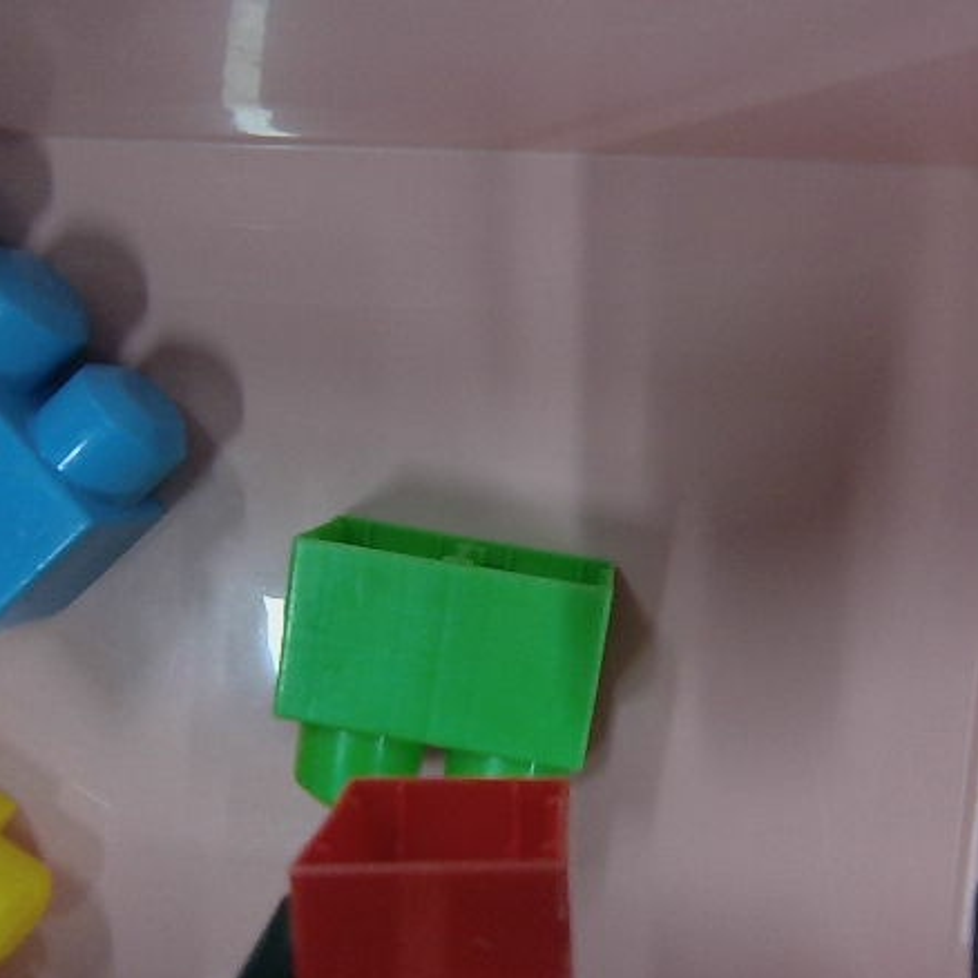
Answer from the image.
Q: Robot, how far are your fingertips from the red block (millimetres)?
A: About 52 mm.
